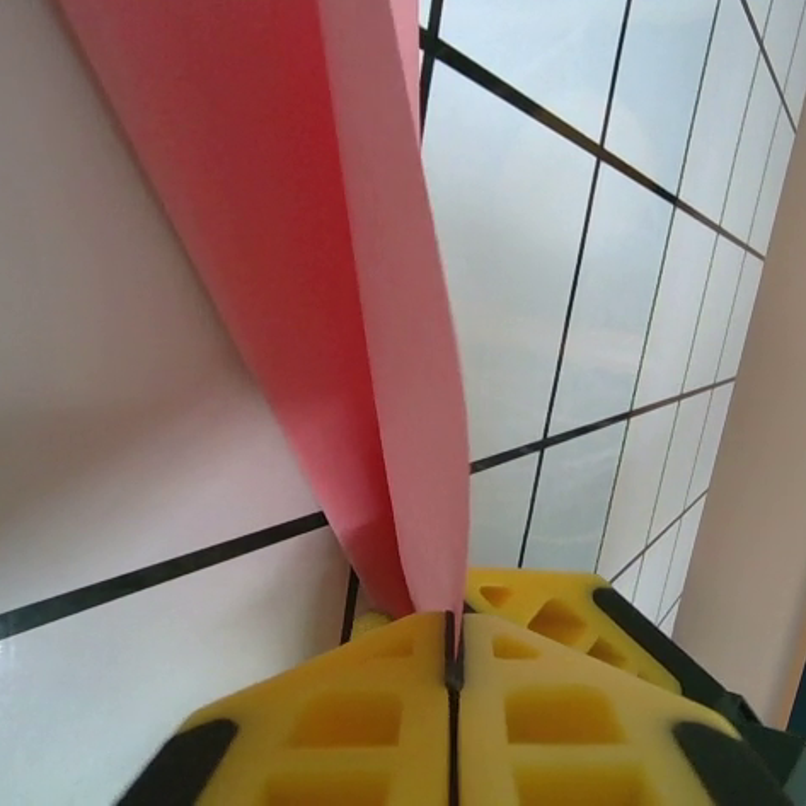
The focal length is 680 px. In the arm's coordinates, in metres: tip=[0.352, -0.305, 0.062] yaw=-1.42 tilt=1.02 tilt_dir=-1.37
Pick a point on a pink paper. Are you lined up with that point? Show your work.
Pink paper: at (212, 77)
Spot straight below the gripper: (208, 533)
Offset right in the picture ≈ 0.009 m
Offset up in the picture ≈ 0.073 m
Picture right, in the arm's axes = (cos(yaw), sin(yaw)) = (cos(-1.42), sin(-1.42)) = (0.150, -0.989)
Picture up, in the arm's axes = (-sin(yaw), cos(yaw)) = (0.989, 0.150)
Move = offset right × picture right + offset up × picture up = 0.009 × (0.150, -0.989) + 0.073 × (0.989, 0.150) = (0.074, 0.002) m
New position = tip + move = (0.352, -0.305) + (0.074, 0.002) = (0.426, -0.303) m
Length of the move = √(0.074² + 0.002²) = 0.074 m
Lined up (within 0.02 m)? 0.074 ≥ 0.02, so no
